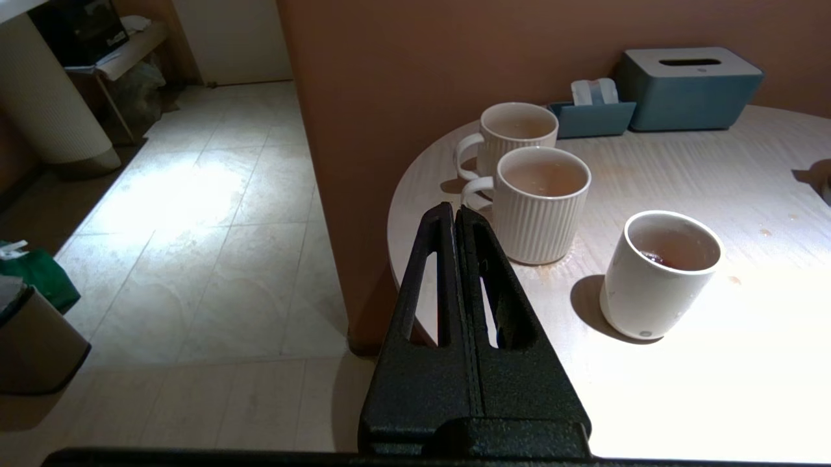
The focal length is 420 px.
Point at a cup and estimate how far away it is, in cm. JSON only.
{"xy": [658, 272], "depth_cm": 32.6}
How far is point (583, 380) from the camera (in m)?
0.365
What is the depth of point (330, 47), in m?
0.660
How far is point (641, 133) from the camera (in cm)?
66.9
